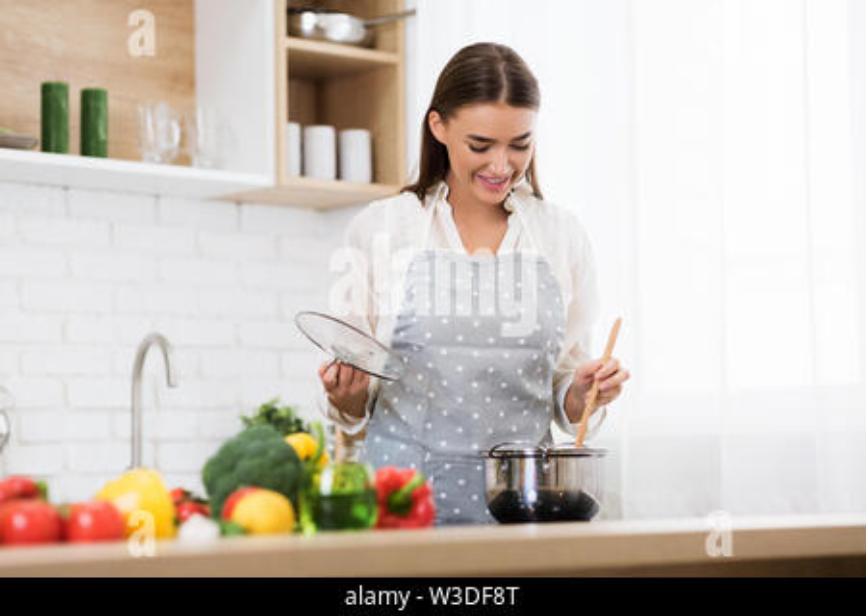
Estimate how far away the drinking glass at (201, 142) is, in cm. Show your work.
Edge pixels: (199, 107), (204, 169)
Physical size ≈ 16.5 cm
Apparent size = √((204 - 199)² + (169 - 107)²) = 62 px
Focal length ≈ 1270 px
Distance = focal length · physical size / apparent size = 1270 · 16.5 / 62 = 338.0 cm
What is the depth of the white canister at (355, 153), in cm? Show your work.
Edge pixels: (354, 128), (356, 183)
Physical size ≈ 15.7 cm
Apparent size = √((356 - 354)² + (183 - 128)²) = 55 px
Distance = focal length · physical size / apparent size = 1270 · 15.7 / 55 = 362.5 cm
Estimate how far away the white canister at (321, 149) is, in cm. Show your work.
Edge pixels: (320, 125), (320, 180)
Physical size ≈ 15.4 cm
Apparent size = 180 - 125 = 55 px
Distance = focal length · physical size / apparent size = 1270 · 15.4 / 55 = 355.6 cm
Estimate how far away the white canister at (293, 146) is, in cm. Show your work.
Edge pixels: (294, 122), (294, 176)
Physical size ≈ 14.8 cm
Apparent size = 176 - 122 = 54 px
Distance = focal length · physical size / apparent size = 1270 · 14.8 / 54 = 348.1 cm
